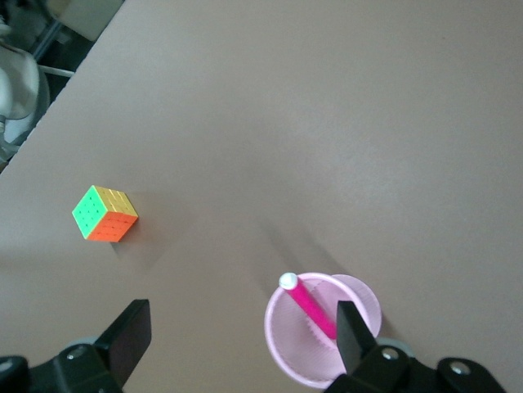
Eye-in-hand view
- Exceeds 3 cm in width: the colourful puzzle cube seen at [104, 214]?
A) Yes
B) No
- A)
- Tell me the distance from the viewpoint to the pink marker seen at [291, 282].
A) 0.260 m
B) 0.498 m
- A)
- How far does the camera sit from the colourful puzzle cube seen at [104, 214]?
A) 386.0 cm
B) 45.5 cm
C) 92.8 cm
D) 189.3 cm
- B)
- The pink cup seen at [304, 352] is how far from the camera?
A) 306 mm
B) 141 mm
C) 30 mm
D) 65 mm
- A)
